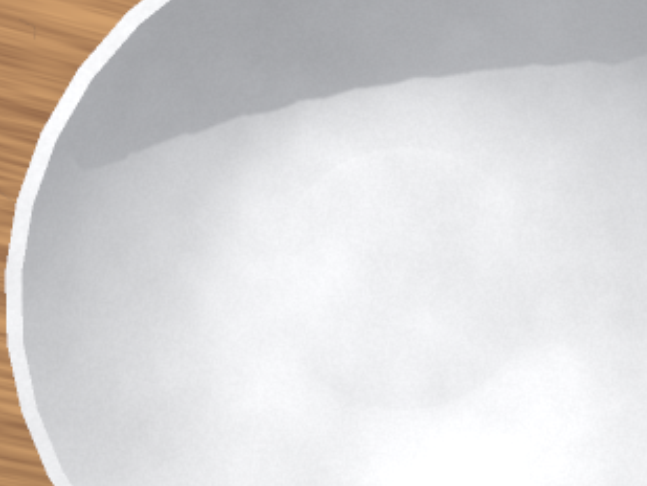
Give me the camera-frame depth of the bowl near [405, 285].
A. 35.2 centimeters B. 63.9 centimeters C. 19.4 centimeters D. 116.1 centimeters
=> C
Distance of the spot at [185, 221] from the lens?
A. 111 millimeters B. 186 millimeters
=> B
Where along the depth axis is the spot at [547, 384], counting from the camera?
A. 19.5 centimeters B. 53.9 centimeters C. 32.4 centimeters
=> A
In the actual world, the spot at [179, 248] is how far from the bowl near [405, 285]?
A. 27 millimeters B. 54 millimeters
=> B
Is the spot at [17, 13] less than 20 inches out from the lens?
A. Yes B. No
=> A
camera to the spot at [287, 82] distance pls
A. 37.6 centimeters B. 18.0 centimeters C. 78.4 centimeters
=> B
